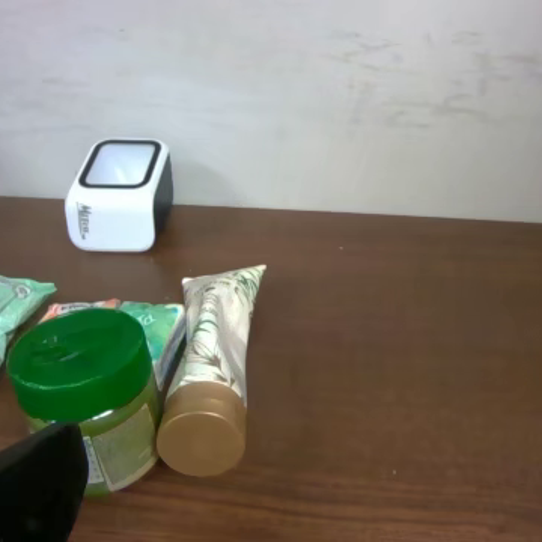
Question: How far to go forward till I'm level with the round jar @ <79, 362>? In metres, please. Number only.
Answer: 0.129

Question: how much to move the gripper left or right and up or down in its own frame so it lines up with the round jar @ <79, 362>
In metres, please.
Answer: left: 0.125, down: 0.072

